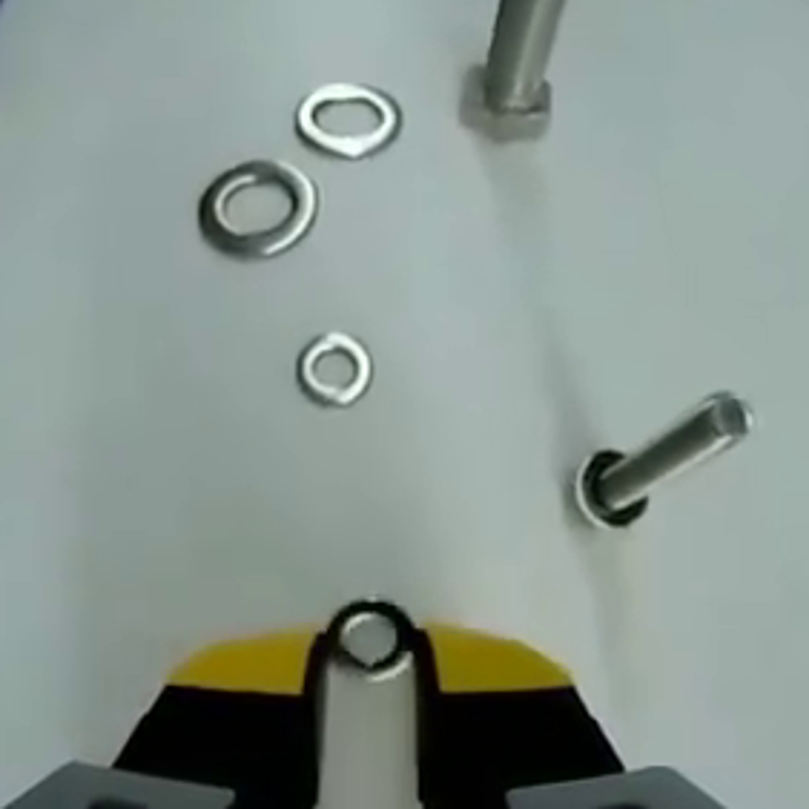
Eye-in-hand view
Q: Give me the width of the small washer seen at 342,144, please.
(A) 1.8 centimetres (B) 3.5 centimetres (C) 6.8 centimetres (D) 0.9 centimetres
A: B
